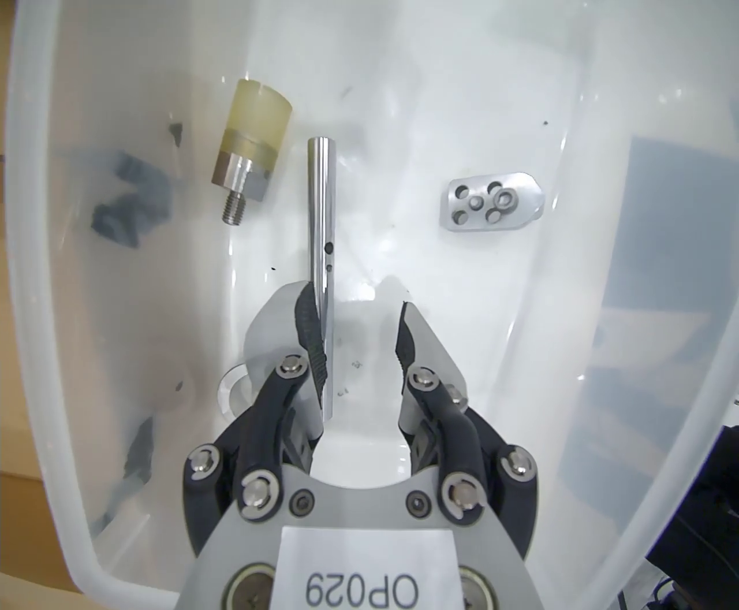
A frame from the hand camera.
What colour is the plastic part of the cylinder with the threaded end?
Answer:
It is a translucent pale yellow.
From where this photo was taken, how far away is the spot at (429, 345)? Report lengths in mm. No need to be exact. Return JSON.
Answer:
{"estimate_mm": 102}
Find the depth of the threaded stud at (250, 151). Report lengths in mm. No need to be exact. Return JSON.
Answer:
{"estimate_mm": 115}
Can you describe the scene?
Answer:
A robot gripper reaches into a whitish plastic bin holding a few loose parts. There is a shiny metal rod, a cylindrical piece with a threaded end, and a small metal plate with holes. A ring-shaped item is partly hidden behind the gripper's left side.
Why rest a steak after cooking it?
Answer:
Resting lets the juices settle so the meat stays moist when it is cut.
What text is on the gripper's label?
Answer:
OP029, upside down
the spot at (572, 38) vs the spot at (160, 250), which is further away
Return JSON.
Answer:
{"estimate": "spot at (572, 38)"}
How far away does the steel rod at (321, 231) sit from the point where this was shot? Report lengths in mm. No need to be exact. Return JSON.
Answer:
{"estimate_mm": 134}
